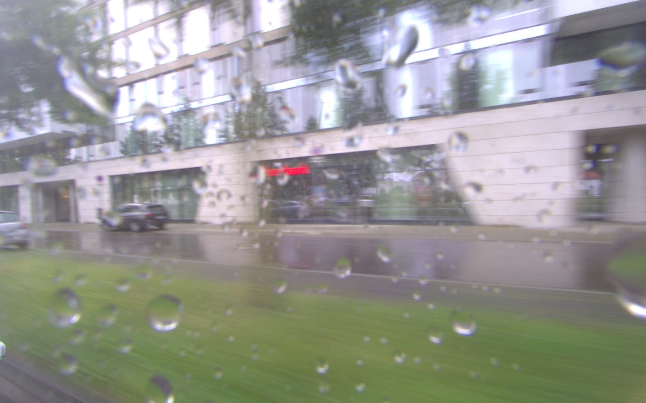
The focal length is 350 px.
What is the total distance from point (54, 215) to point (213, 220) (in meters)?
23.7

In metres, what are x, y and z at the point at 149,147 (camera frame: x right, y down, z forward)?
(-12.37, -3.70, 24.81)

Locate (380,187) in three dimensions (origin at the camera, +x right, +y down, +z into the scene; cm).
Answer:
(284, -67, 1731)

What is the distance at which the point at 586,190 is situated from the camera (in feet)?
49.4

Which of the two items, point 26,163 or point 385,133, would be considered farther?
point 26,163

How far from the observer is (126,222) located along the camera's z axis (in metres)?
19.0

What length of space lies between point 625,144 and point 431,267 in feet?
40.2

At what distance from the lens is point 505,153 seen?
1430 centimetres

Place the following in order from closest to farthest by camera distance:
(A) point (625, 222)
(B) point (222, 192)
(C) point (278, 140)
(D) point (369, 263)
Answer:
1. (D) point (369, 263)
2. (A) point (625, 222)
3. (C) point (278, 140)
4. (B) point (222, 192)

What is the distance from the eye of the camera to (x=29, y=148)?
112 ft

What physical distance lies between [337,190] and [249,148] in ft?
46.8

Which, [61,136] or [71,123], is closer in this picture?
[71,123]

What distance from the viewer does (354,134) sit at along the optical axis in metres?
17.3

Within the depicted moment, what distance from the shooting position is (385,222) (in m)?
16.9

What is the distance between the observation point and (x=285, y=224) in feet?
64.0

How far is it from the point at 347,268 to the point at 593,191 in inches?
516

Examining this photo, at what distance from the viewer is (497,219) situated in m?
14.4

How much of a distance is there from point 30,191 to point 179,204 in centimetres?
2037

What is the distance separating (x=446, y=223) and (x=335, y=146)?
6.43 m

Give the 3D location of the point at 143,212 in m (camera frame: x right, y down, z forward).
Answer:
(-9.57, 0.54, 18.51)

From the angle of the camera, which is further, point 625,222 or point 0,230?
point 625,222

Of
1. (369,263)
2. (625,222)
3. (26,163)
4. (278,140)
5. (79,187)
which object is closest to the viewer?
(369,263)

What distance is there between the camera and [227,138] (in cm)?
2155
